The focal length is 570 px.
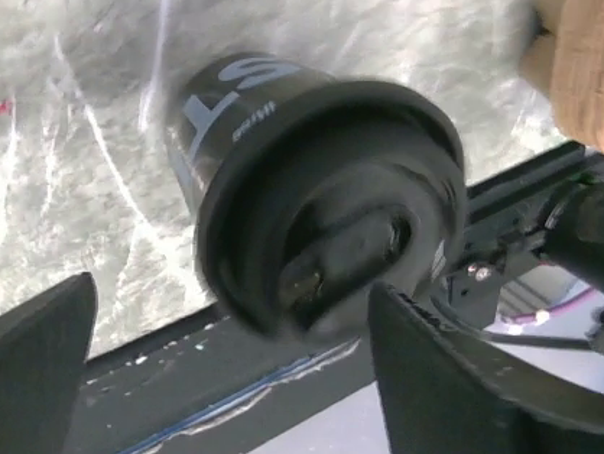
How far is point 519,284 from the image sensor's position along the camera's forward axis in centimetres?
44.7

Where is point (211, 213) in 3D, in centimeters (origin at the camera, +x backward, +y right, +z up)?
(-15.7, -2.5, 0.4)

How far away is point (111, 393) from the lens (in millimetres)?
283

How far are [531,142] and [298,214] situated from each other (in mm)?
260

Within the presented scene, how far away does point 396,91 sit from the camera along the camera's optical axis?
0.162 meters

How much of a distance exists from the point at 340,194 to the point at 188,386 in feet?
0.646

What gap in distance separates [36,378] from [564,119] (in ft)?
0.875

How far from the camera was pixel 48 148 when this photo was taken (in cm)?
20.8

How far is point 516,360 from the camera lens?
9.6 centimetres

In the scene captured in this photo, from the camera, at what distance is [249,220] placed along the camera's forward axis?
0.507 feet

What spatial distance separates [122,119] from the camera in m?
0.218

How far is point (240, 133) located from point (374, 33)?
12.2 centimetres

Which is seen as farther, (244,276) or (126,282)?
(126,282)

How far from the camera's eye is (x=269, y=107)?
16.7cm

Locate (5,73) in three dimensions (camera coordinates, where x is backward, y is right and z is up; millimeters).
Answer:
(-188, -104, 54)

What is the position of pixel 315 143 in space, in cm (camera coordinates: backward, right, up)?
(-15.3, 0.3, 2.2)

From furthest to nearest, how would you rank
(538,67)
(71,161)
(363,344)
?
1. (363,344)
2. (538,67)
3. (71,161)

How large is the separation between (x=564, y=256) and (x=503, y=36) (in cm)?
15.9

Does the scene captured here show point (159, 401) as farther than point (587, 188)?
No

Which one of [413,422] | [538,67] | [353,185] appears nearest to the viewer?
[413,422]

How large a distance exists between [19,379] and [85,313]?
0.040 m

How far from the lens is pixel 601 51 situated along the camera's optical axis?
25.3 cm
